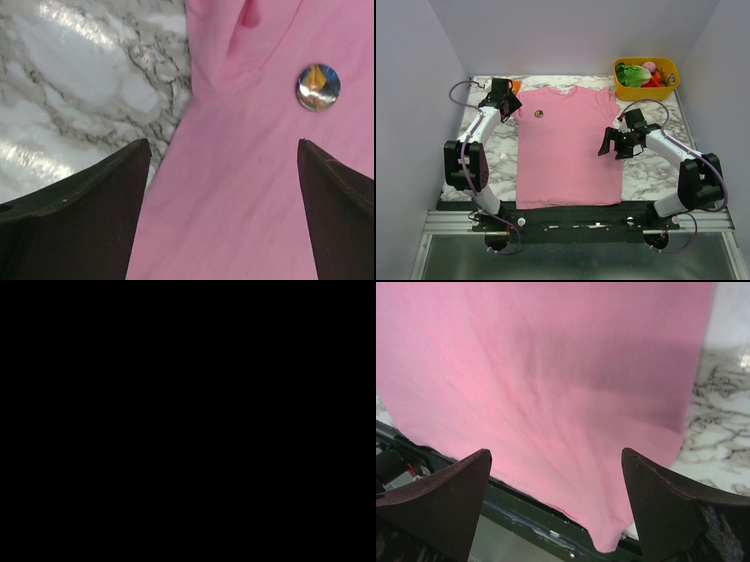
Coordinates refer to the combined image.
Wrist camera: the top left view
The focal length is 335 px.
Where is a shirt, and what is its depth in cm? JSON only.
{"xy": [371, 26], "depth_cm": 32.3}
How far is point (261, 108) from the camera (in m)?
0.297
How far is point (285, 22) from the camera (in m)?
0.287
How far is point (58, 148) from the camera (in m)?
0.250
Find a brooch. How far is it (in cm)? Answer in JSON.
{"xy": [319, 87], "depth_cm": 30.9}
